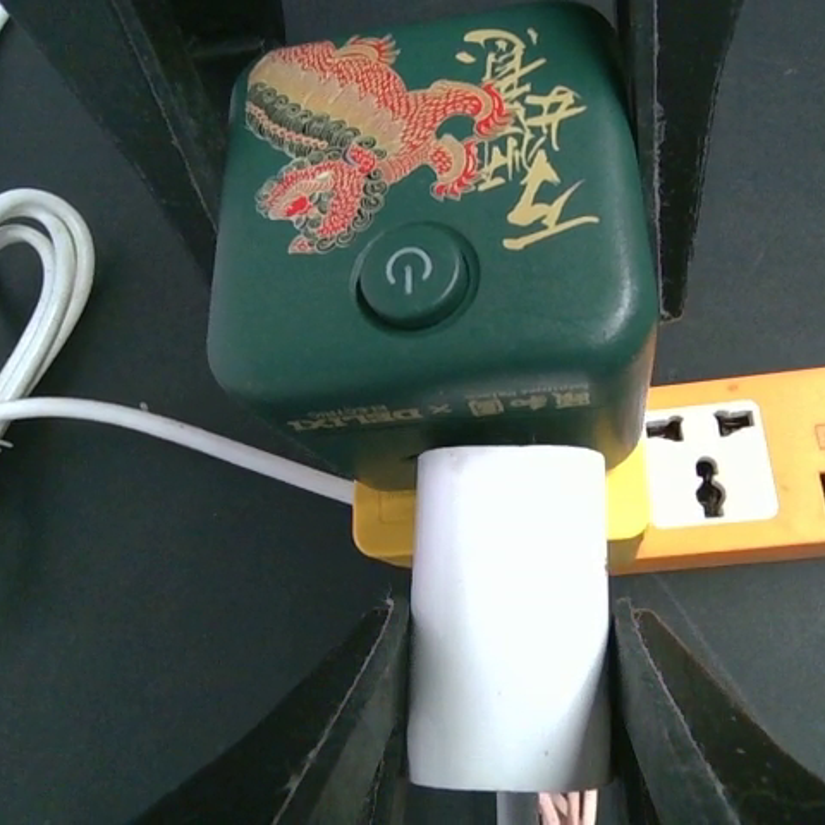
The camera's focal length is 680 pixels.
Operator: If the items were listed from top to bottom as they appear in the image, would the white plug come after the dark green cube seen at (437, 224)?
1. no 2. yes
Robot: 2
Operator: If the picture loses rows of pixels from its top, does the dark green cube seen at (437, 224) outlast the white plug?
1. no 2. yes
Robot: 1
